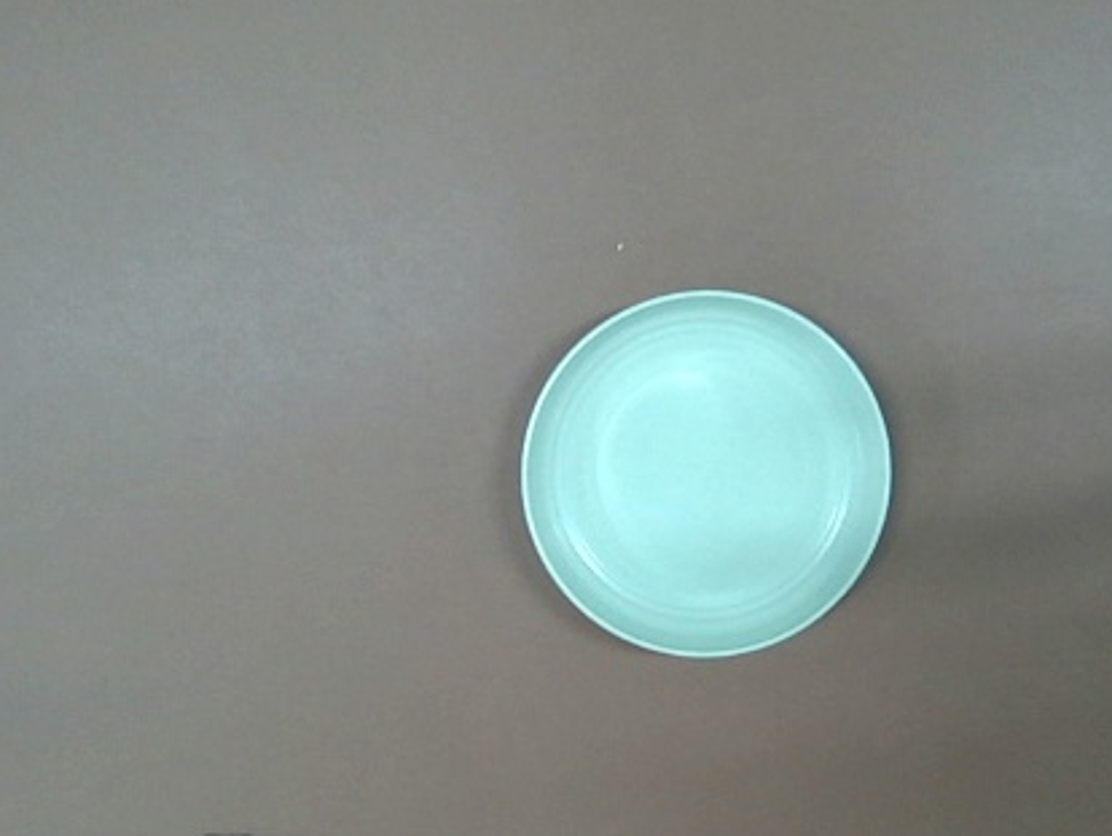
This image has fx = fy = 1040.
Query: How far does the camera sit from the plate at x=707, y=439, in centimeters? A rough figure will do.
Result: 54 centimeters
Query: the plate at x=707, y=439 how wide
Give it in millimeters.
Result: 185 millimeters
